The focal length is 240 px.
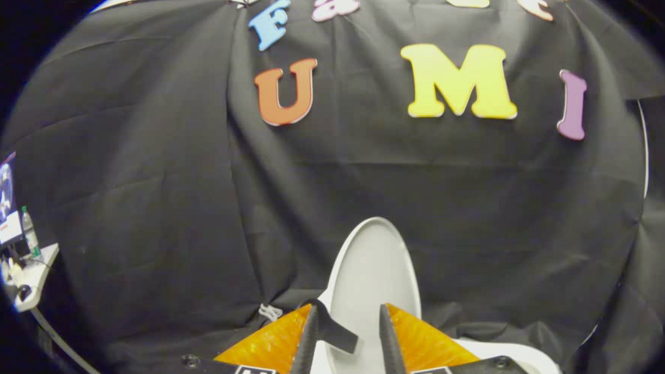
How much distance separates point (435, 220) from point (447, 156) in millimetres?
298

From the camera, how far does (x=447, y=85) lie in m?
0.72

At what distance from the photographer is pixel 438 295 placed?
3.120 feet

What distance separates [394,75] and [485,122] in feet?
1.29

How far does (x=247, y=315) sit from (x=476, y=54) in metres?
1.68

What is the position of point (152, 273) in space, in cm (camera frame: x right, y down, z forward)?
(-77.9, 38.2, 74.7)

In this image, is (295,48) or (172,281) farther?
(295,48)

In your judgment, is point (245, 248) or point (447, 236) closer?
point (447, 236)

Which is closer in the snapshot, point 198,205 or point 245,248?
point 198,205

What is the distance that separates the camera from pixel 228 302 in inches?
41.11

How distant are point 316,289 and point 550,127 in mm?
1447

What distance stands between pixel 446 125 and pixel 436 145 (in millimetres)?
97

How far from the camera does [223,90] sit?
3.432ft

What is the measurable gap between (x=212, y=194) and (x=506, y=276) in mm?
1415

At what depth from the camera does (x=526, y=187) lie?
2.295 ft

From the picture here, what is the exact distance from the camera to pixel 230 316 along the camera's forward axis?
3.263 feet

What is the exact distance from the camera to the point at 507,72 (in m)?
0.60

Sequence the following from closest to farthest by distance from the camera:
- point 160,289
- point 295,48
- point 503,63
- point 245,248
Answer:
point 503,63 → point 160,289 → point 295,48 → point 245,248

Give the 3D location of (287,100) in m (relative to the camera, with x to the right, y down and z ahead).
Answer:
(-0.210, -0.457, 1.045)

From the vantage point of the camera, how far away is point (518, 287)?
0.75m

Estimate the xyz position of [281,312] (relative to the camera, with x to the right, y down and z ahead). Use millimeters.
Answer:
(-293, 754, 1115)

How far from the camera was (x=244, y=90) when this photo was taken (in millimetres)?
1073

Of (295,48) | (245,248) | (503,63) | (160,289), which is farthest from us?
(245,248)
